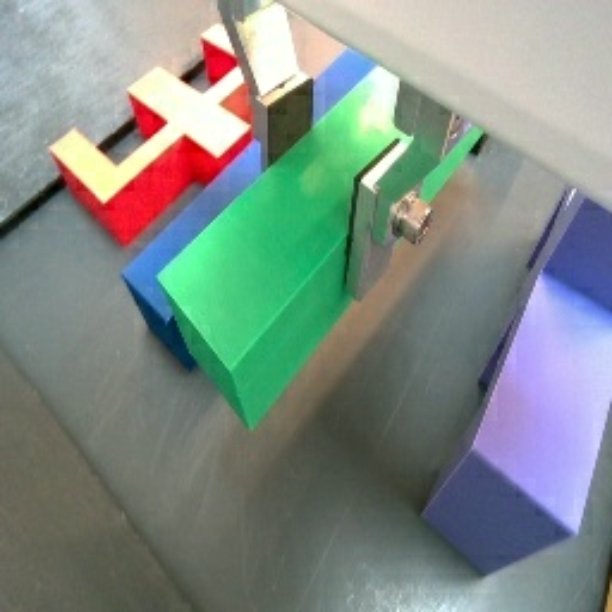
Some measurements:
[request] is the bar at [268, 268] further away than 10in from cam
[reply] nope
[request] Which is nearer to us in this shot, the spot at pixel [34, 132] or the spot at pixel [307, 187]? Reply in plain English.
[reply] Going with the spot at pixel [307, 187].
[request] How far does the spot at pixel [70, 436] lie from the point of view of this shot, in inches? No need to be exact. Reply in plain English.
[reply] Looks like 7in.
[request] Depth reading at the spot at pixel [381, 448], in inches? No need to be exact. Reply in plain English.
[reply] The spot at pixel [381, 448] sits about 7in away.
[request] What's the distance to the spot at pixel [261, 111] from the camera position, in inches? No need to be exact. Reply in plain English.
[reply] It's about 6in away.
